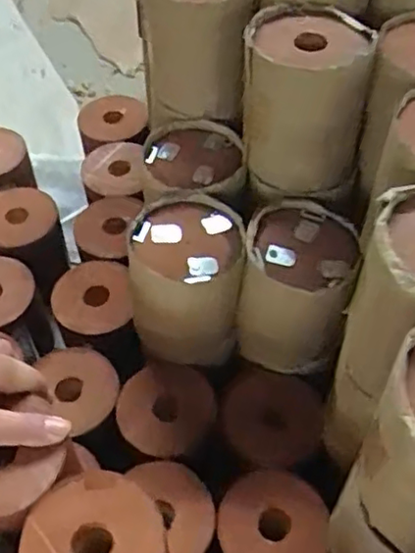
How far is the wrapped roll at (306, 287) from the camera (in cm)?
50.2
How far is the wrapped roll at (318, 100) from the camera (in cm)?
47.1
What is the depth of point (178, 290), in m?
0.472
